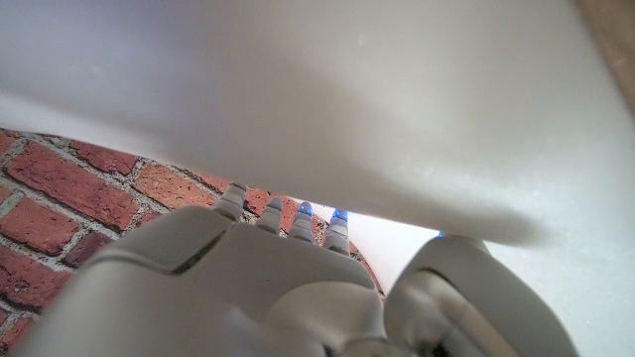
Measured in 3D, the distance from pixel 84,178 to pixel 91,213 is six centimetres.
Measured point to point, pixel 111,225 and pixel 125,218 are two centimetres apart.
From the viewpoint of this photo, pixel 146,200 is thirty-nine centimetres away.
Along the camera's viewing axis, pixel 154,166 is forty centimetres out.
Pixel 91,213 is at a depth of thirty-seven centimetres.
Pixel 186,197 has a depth from the camera of forty-one centimetres.
The camera sees pixel 84,178 at a depth of thirty-seven centimetres.
From the viewpoint of this photo, pixel 111,225 is thirty-seven centimetres away.
